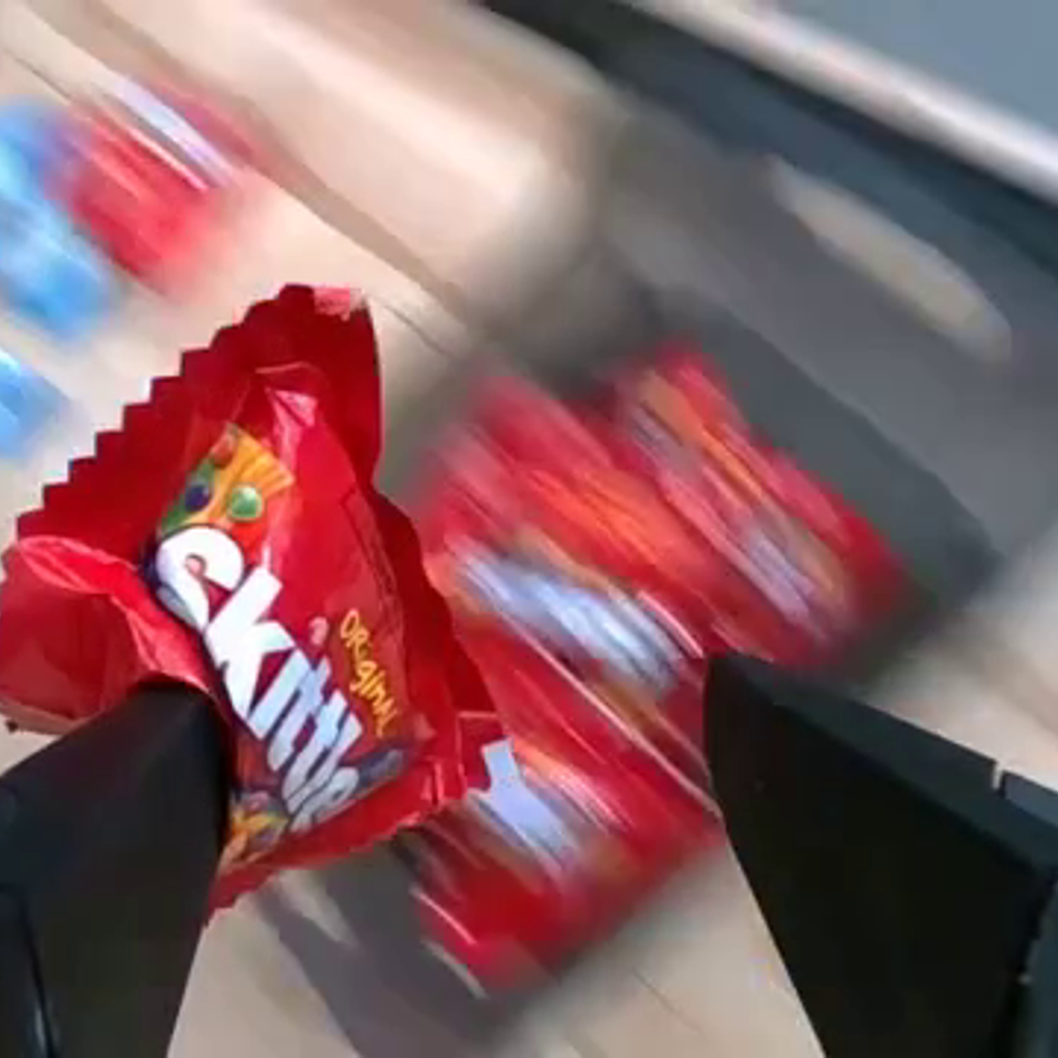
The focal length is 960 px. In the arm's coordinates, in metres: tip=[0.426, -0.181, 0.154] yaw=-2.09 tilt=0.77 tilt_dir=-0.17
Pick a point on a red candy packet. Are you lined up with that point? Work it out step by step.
Red candy packet: at (271, 636)
Going straight down, the gripper lands at: (620, 800)
Offset right in the picture ≈ -0.019 m
Offset up in the picture ≈ 0.003 m
Picture right, in the arm's axes = (cos(yaw), sin(yaw)) = (cos(-2.09), sin(-2.09)) = (-0.496, -0.868)
Picture up, in the arm's axes = (-sin(yaw), cos(yaw)) = (0.868, -0.496)
Move = offset right * picture right + offset up * picture up = -0.019 * (-0.496, -0.868) + 0.003 * (0.868, -0.496) = (0.012, 0.015) m
New position = tip + move = (0.426, -0.181) + (0.012, 0.015) = (0.438, -0.166) m
Length of the move = sqrt(0.012^2 + 0.015^2) = 0.019 m
Lined up (within 0.02 m)? 0.019 < 0.02, so yes
